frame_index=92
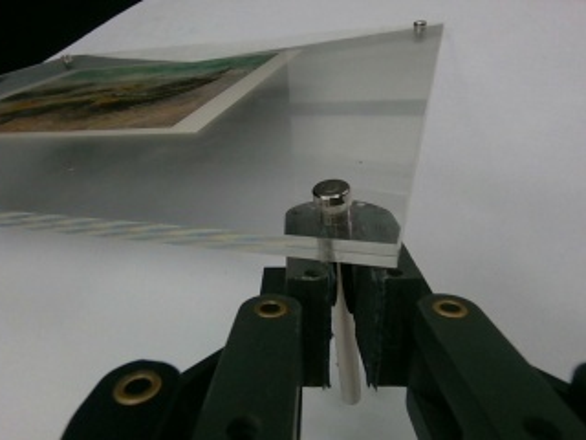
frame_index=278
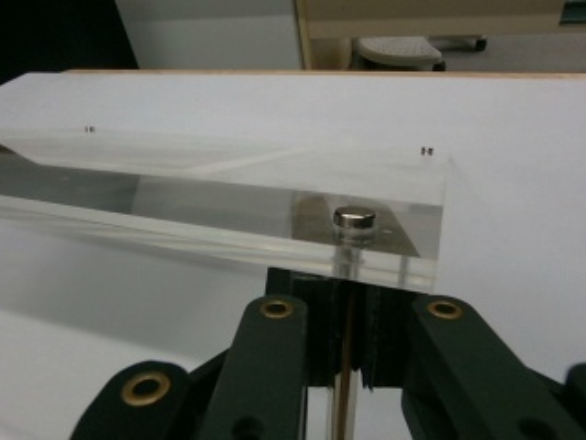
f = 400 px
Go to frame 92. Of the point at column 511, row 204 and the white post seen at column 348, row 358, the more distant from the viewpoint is the point at column 511, row 204.
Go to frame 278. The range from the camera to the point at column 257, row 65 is 1460 millimetres.
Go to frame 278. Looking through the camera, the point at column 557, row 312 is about 175 millimetres away.
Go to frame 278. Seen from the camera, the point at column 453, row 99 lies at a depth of 335 millimetres.
